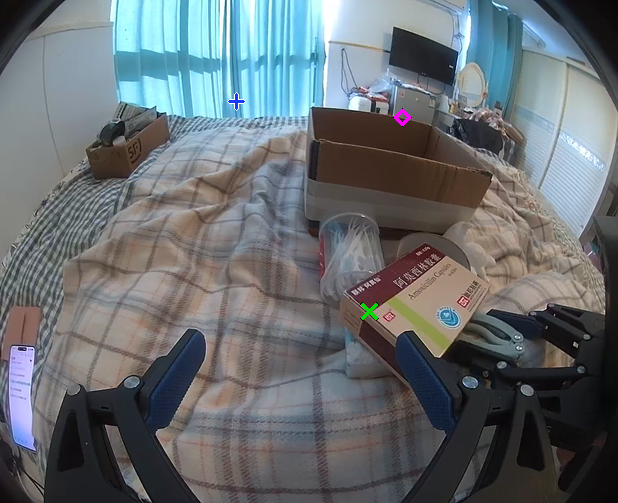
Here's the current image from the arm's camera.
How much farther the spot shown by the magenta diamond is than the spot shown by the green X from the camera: 145.4 cm.
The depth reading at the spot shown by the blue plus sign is 183.9 cm.
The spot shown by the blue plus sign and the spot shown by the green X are 242.6 cm apart.
